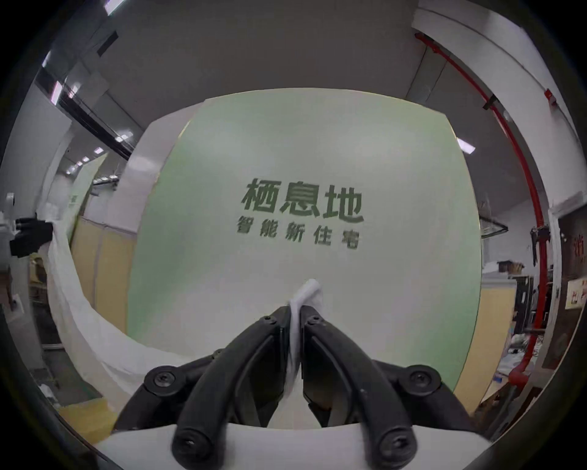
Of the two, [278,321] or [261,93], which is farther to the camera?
[261,93]

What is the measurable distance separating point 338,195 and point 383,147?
0.23 m

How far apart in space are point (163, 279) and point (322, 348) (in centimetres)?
52.9

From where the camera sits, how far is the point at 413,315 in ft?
1.04

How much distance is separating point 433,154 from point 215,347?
85.5cm

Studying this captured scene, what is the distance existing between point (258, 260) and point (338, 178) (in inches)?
11.28

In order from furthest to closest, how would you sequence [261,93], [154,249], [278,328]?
[261,93] → [154,249] → [278,328]

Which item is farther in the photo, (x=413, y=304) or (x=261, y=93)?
(x=261, y=93)

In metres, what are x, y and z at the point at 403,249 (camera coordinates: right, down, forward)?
(0.262, 0.034, 0.359)

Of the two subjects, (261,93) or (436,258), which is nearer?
(436,258)

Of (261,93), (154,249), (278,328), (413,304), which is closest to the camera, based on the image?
(278,328)

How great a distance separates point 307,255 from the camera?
0.38 meters

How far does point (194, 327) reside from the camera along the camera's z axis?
0.37m

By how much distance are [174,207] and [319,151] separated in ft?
1.55

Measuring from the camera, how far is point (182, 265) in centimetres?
41.0

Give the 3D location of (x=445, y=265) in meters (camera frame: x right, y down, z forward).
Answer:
(0.392, 0.079, 0.329)

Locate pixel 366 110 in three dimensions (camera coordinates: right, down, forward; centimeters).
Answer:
(25.6, -44.1, 47.3)

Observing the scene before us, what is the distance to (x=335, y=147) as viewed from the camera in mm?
447

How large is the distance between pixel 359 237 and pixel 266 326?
1.128 feet

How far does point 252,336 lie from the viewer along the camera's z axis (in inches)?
2.86

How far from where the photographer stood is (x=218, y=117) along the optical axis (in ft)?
1.82

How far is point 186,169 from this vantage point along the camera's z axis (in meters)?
0.50

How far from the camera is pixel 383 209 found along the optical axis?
15.33 inches
